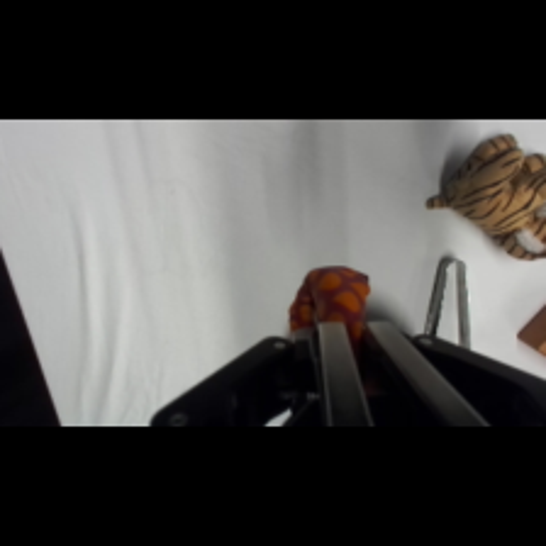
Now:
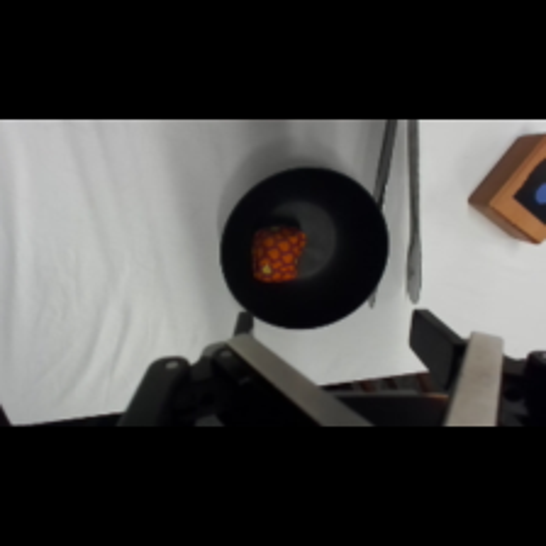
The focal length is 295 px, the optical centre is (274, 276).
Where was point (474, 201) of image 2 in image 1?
[523, 337]
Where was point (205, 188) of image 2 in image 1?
[274, 316]
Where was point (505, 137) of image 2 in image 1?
out of view
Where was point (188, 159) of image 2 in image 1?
[262, 293]
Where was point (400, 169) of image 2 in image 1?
[450, 306]
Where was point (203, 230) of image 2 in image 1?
hidden
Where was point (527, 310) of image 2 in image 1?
out of view
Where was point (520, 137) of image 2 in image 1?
out of view
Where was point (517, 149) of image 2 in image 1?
out of view
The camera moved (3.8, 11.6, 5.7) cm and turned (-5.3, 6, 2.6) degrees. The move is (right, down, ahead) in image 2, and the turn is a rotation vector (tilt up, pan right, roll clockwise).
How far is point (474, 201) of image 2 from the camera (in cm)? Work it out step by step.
Match in image 1: (523, 337)
Lens distortion: small
Without the rotation = (523, 337) rotated by (5.3, -6, -2.6) degrees = (473, 296)
Shift in y = 296 - 201 = 95 px
Pixels from centre = 296 - 276 = 20 px
Depth = (focal length * move down - pixels from centre * move ahead) / shift = (295 * 11.6 - 20 * 5.7) / 95 = (3422 - 114) / 95 = 3308 / 95 = 34.8 cm
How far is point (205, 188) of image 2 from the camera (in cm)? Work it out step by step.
Match in image 1: (274, 316)
Lens distortion: small
Without the rotation = (274, 316) rotated by (5.3, -6, -2.6) degrees = (244, 289)
Shift in y = 289 - 188 = 101 px
Pixels from centre = 289 - 276 = 13 px
Depth = (focal length * move down - pixels from centre * move ahead) / shift = (295 * 11.6 - 13 * 5.7) / 101 = (3422 - 74.1) / 101 = 3347.9 / 101 = 33.1 cm
